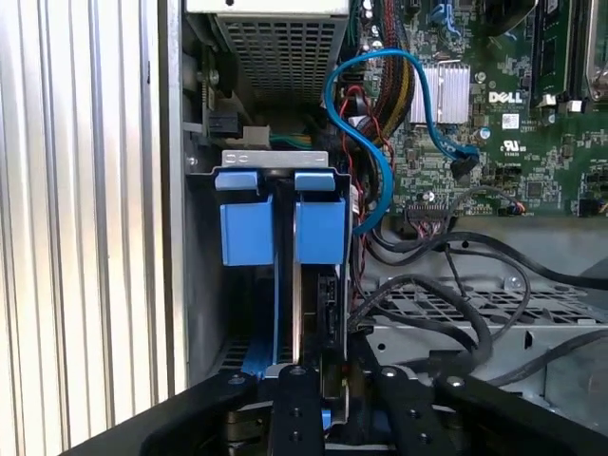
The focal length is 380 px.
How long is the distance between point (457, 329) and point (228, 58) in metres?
0.19

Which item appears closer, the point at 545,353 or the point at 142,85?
the point at 545,353

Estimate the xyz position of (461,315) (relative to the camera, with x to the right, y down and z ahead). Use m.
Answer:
(0.101, 0.053, 0.239)

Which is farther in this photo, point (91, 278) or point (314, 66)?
point (91, 278)

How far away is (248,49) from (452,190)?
0.642ft

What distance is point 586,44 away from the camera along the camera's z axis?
0.925 feet

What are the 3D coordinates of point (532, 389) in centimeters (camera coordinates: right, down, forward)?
(13.9, 9.5, 22.6)

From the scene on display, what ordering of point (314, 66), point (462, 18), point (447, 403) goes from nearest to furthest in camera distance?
point (447, 403) → point (314, 66) → point (462, 18)

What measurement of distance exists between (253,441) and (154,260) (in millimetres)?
238

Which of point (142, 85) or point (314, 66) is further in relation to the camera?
point (142, 85)

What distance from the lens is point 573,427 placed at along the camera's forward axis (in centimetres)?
7.8

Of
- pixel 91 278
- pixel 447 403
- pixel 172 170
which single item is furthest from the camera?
pixel 91 278

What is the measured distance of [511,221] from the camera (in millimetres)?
314

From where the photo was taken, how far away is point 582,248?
0.32 m

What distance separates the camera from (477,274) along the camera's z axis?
1.032 ft

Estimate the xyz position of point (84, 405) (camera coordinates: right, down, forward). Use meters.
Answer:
(-0.184, 0.144, 0.311)

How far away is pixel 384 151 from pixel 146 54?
0.20 m

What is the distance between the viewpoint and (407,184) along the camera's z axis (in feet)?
0.97

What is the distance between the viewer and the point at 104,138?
0.975 feet

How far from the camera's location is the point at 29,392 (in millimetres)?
309

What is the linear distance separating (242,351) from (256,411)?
0.473ft

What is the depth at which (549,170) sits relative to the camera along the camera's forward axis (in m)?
0.30
